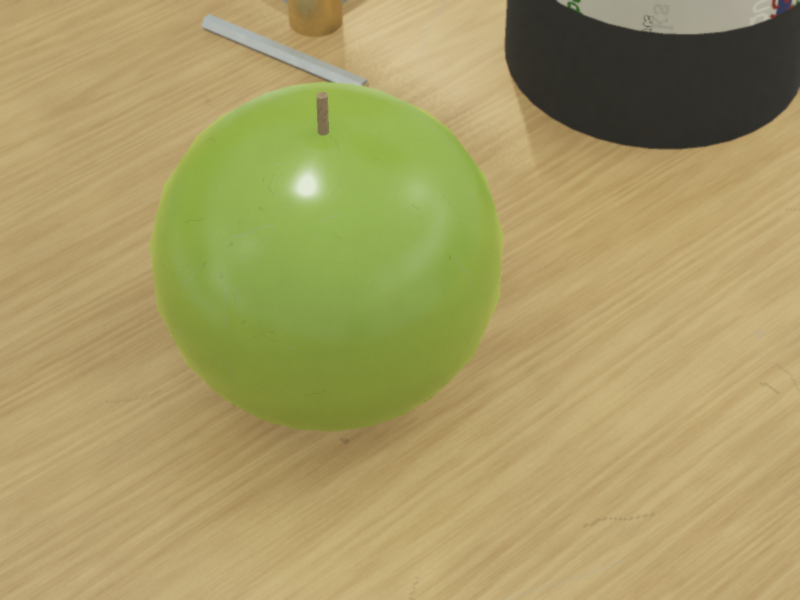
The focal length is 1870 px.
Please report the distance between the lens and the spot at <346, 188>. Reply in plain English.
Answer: About 39.8 cm.
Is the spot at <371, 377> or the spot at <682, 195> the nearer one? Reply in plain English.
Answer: The spot at <371, 377>, by the look of it.
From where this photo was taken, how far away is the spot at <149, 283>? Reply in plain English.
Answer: It's 48.1 cm away.
